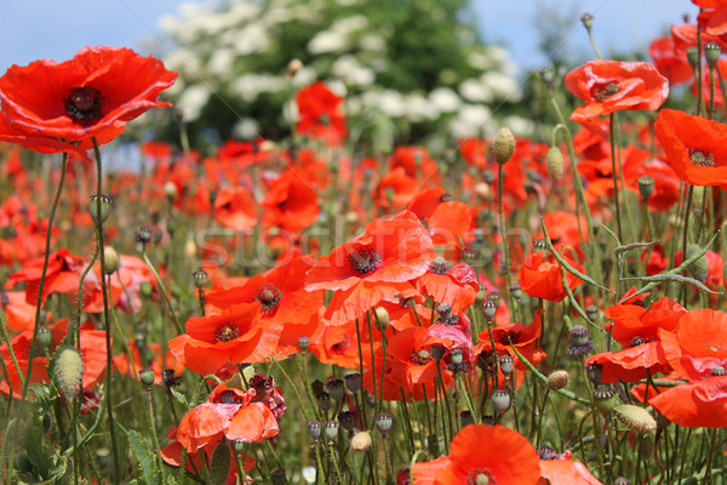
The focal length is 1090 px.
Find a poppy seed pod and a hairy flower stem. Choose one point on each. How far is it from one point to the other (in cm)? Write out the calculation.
Poppy seed pod: pixel (69, 371), depth ≈ 42.7 cm
Hairy flower stem: pixel (43, 274), depth ≈ 45.3 cm
Difference across the image ≈ 4.1 cm
Depth difference = 45.3 - 42.7 = 2.6 cm
Straight-line distance = √(difference across the image² + depth difference²) = √(4.1² + 2.6²) = 4.9 cm
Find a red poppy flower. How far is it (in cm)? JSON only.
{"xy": [372, 266], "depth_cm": 47.8}
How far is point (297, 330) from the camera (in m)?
0.50
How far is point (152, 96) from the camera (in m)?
0.44
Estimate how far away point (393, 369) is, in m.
0.49
